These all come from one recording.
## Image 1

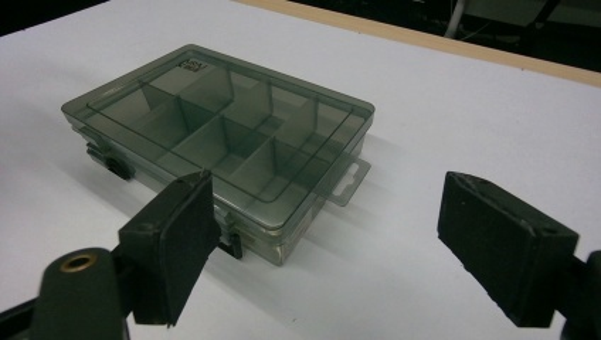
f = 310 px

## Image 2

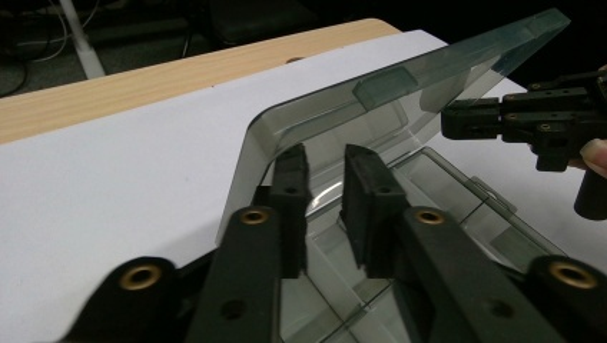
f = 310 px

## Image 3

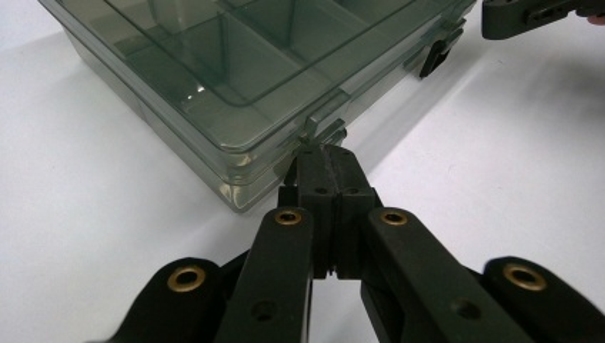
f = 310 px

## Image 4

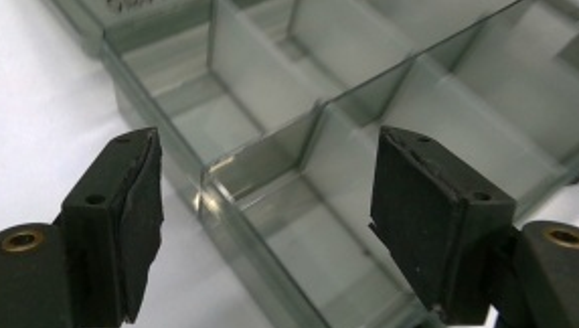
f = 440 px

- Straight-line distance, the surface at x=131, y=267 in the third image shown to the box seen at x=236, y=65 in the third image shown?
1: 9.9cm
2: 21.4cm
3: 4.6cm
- 1: 9.9cm
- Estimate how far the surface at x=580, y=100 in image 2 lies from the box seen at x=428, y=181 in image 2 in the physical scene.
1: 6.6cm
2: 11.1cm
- 2: 11.1cm
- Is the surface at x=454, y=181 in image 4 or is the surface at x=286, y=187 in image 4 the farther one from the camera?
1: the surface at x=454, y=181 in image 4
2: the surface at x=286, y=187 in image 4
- 2: the surface at x=286, y=187 in image 4
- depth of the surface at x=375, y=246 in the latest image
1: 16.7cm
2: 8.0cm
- 1: 16.7cm
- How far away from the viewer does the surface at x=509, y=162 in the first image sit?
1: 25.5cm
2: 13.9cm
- 1: 25.5cm
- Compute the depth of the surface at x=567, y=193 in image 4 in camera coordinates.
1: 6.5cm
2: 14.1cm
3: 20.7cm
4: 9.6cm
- 3: 20.7cm
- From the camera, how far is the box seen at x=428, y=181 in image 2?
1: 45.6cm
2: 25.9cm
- 2: 25.9cm
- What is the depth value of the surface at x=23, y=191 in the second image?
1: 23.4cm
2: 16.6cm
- 1: 23.4cm
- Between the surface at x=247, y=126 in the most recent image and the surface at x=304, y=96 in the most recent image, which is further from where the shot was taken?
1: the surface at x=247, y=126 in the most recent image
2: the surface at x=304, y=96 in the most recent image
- 1: the surface at x=247, y=126 in the most recent image
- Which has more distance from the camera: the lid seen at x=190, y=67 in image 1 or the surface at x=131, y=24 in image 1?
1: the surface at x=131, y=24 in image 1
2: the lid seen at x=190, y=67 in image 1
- 1: the surface at x=131, y=24 in image 1
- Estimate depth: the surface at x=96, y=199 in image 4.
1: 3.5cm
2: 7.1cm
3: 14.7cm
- 2: 7.1cm
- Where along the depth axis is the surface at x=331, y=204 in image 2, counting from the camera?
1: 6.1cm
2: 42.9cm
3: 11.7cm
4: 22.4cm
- 4: 22.4cm
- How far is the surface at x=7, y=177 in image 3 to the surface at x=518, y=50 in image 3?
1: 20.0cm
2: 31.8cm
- 2: 31.8cm
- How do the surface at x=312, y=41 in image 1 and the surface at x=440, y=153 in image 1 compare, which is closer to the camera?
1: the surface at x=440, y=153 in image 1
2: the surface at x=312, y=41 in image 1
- 1: the surface at x=440, y=153 in image 1
